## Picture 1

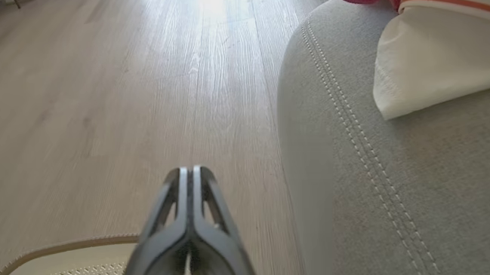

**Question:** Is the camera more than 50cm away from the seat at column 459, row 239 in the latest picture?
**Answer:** no

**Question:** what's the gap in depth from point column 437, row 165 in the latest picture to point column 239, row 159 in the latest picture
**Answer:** 53.7cm

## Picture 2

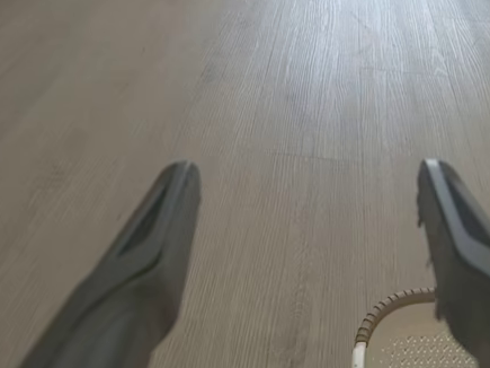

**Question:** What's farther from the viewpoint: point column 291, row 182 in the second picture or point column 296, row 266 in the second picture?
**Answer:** point column 291, row 182 in the second picture

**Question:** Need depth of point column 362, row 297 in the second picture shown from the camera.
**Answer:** 67.4cm

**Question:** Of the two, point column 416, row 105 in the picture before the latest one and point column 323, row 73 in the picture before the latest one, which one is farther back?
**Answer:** point column 323, row 73 in the picture before the latest one

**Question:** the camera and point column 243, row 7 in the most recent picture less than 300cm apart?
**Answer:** yes

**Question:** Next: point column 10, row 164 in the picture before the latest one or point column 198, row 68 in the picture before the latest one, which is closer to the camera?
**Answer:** point column 10, row 164 in the picture before the latest one

